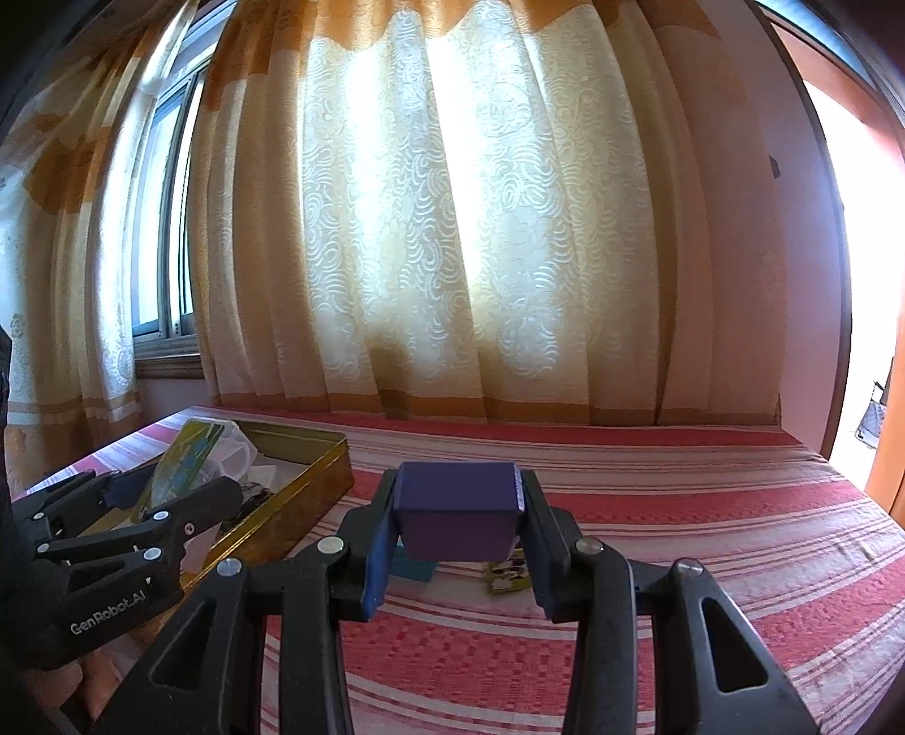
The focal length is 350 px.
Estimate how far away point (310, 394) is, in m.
0.556
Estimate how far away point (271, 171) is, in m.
0.429
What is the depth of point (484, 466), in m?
0.105
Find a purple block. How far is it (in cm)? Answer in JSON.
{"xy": [457, 511], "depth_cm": 9.4}
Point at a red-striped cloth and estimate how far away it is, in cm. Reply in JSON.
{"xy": [661, 498], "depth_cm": 29.0}
